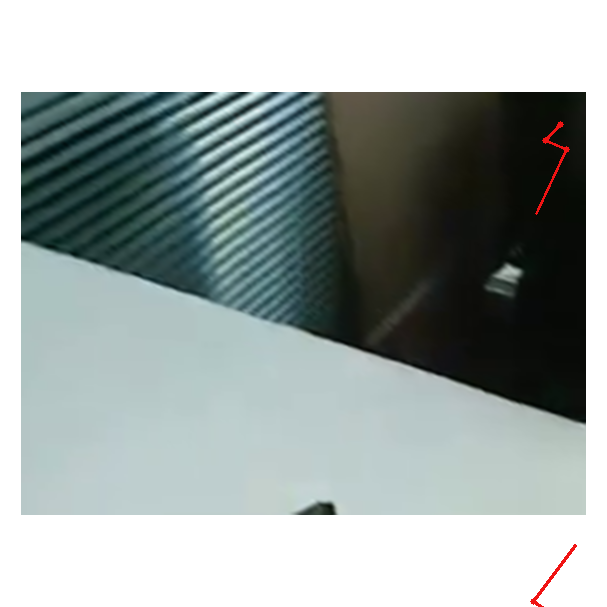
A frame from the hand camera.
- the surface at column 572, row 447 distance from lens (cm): 50
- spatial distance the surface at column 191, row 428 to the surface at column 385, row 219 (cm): 80
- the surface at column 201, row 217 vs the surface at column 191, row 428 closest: surface at column 191, row 428
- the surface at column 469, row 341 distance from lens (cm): 157
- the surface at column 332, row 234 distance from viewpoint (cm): 127
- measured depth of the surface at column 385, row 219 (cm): 130
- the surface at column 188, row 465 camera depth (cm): 51
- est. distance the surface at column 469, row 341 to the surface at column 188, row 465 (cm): 110
